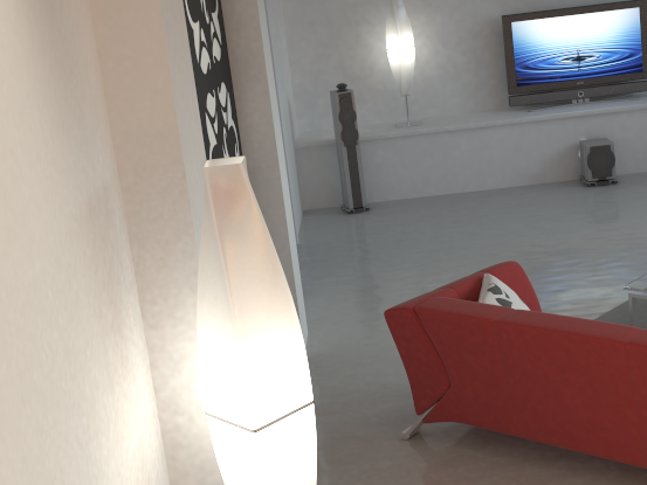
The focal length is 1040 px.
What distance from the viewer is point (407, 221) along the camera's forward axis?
29.3 ft

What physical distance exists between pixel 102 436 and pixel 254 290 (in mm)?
544

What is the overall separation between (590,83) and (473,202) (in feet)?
5.64

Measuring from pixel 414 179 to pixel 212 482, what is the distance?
259 inches

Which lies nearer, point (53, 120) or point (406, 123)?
point (53, 120)

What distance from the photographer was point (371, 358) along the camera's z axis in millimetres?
6070

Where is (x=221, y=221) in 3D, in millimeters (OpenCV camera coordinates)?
(-273, -58, 2798)

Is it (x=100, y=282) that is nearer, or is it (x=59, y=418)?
(x=59, y=418)

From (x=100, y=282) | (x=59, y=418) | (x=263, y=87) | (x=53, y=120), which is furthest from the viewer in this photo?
(x=263, y=87)

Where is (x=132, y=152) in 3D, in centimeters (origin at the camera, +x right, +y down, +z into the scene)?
(-56, -27, 307)

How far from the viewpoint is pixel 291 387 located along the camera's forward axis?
9.68ft

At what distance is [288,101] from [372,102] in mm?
1044

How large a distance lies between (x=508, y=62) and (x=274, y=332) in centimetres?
735

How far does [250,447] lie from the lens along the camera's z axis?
2904 mm

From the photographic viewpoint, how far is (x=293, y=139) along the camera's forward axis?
9.50 meters

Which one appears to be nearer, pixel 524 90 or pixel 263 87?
pixel 263 87

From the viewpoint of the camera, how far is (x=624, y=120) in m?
9.48

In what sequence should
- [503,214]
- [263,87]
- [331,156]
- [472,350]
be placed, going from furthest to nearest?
[331,156] > [503,214] > [263,87] > [472,350]

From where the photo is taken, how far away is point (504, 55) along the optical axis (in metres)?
9.94

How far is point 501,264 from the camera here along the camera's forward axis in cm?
521

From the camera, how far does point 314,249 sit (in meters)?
8.45

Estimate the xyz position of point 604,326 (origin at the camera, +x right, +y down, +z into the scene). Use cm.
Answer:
(112, 33, 413)

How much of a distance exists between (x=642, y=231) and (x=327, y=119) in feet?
11.6
